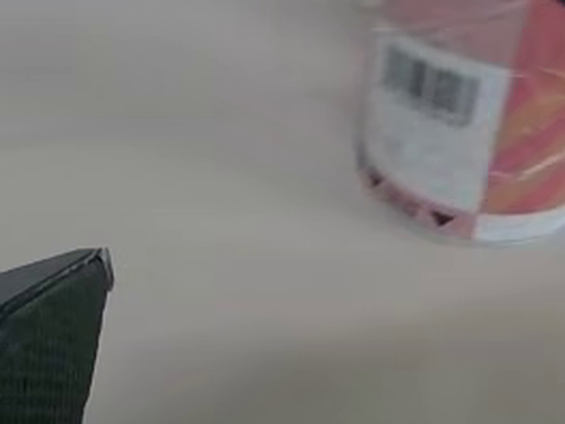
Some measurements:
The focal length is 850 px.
Q1. Estimate the true distance between the surface at 73,420 and the surface at 521,215. No need to be exact.
A1. 15 cm

Q2. I need to know: is the surface at 521,215 over 30 cm from the camera?
A2. no

Q3. Is the camera more than 30 cm away from the surface at 399,82?
A3. no

Q4. The surface at 330,165 is it farther from camera than the surface at 414,120?
A4. yes

Q5. Estimate the distance that separates the surface at 399,82 and the surface at 28,365. No need to be exact.
A5. 14 cm

Q6. The surface at 28,365 — depth? No need to be exact.
A6. 8 cm

Q7. So how far away from us is the surface at 73,420 in this picture? No need to be exact.
A7. 9 cm

Q8. In the actual world, the surface at 414,120 is how far from the surface at 330,165? No need to be exact.
A8. 5 cm

